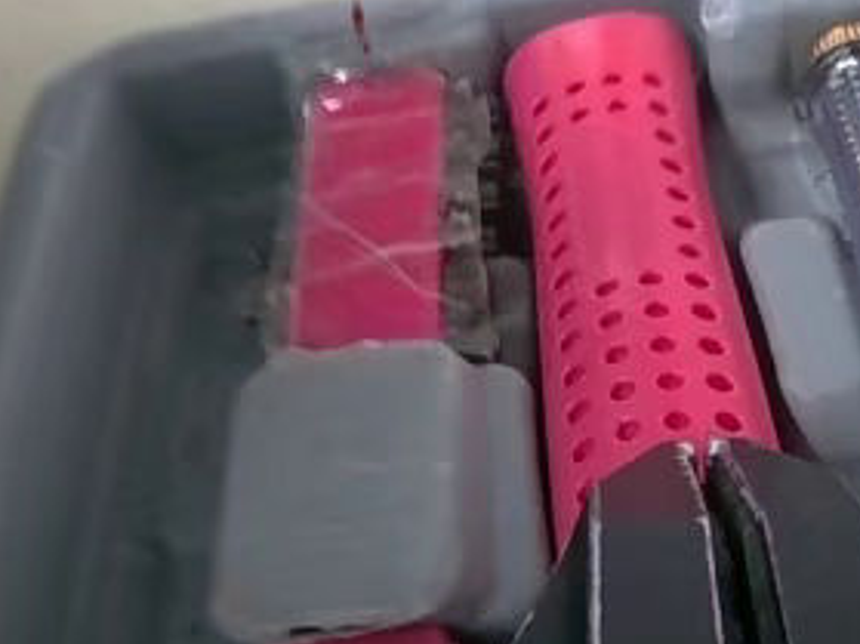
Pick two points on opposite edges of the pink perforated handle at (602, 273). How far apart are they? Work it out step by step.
Physical size ≈ 2.0 cm
Opposite edges: (536, 289), (726, 246)
Size in the image = √((726 − 536)² + (289 − 246)²) = 195 px
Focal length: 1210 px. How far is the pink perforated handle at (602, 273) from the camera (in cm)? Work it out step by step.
Distance = focal length × physical size ÷ size in the image = 1210 × 2.0 ÷ 195 = 12.4 cm
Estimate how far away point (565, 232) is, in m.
0.123
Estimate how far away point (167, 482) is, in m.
0.128
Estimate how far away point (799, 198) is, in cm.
12.9
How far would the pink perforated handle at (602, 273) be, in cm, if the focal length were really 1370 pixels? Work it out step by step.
Distance = focal length × physical size ÷ size in the image = 1370 × 2.0 ÷ 195 = 14.1 cm
